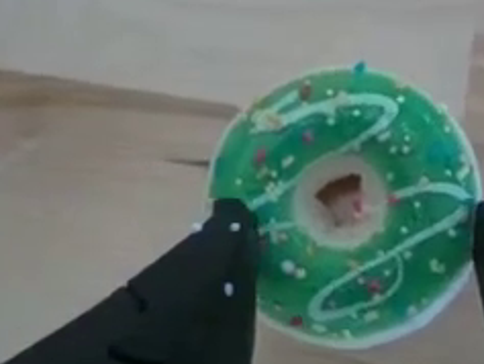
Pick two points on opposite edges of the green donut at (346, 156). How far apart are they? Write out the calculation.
Physical size: about 4.5 cm
Edge pixels: (300, 77), (410, 333)
Size in pixels = sqrt((410 - 300)^2 + (333 - 77)^2) = 279 px
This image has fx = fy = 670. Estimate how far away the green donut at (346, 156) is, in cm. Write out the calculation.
Depth = focal length * physical size / size in pixels = 670 * 4.5 / 279 = 10.8 cm
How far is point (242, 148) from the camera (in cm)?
11.0
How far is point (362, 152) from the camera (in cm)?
10.8
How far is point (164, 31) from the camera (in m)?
0.146
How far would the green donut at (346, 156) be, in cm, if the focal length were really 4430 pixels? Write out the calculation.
Depth = focal length * physical size / size in pixels = 4430 * 4.5 / 279 = 71.5 cm
